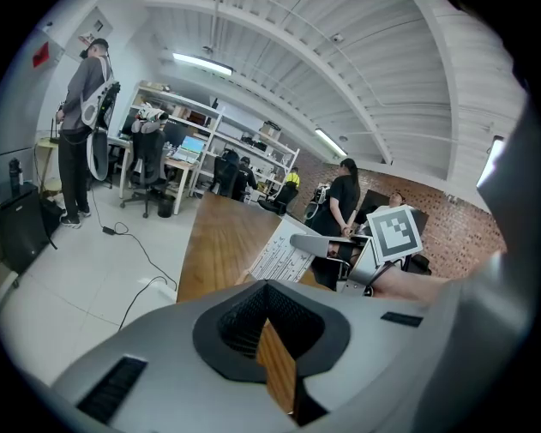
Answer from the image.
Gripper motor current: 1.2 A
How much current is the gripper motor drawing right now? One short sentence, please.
The gripper motor is drawing 1.2 A.
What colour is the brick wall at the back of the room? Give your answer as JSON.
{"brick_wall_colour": "reddish-brown"}
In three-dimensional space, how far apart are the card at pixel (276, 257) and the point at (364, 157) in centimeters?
431 centimetres
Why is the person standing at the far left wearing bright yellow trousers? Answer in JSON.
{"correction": "The person standing at the far left is wearing black trousers, not bright yellow ones."}
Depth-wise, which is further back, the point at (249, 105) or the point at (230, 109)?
The point at (230, 109)
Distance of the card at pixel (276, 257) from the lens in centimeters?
23 centimetres
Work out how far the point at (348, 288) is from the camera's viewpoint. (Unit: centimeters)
14 centimetres
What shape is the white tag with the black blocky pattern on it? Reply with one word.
Square
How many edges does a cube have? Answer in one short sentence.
A cube has 12 edges.
